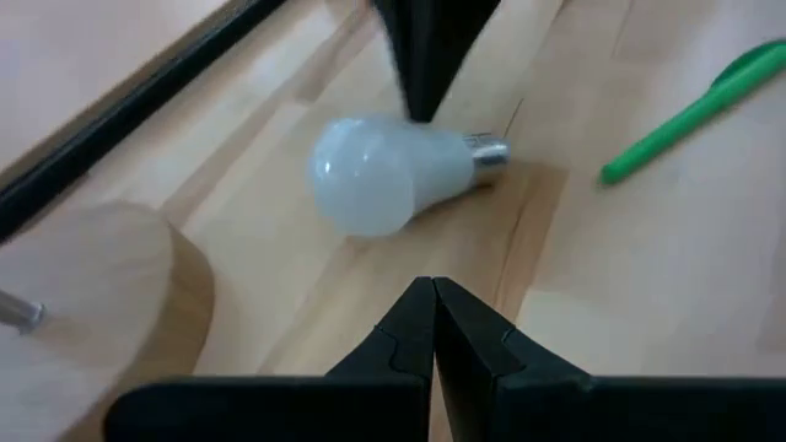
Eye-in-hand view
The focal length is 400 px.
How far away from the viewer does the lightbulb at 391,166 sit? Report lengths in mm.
154 millimeters
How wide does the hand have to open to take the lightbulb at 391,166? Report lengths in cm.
4.5 centimeters
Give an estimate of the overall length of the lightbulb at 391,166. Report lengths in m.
0.069 meters
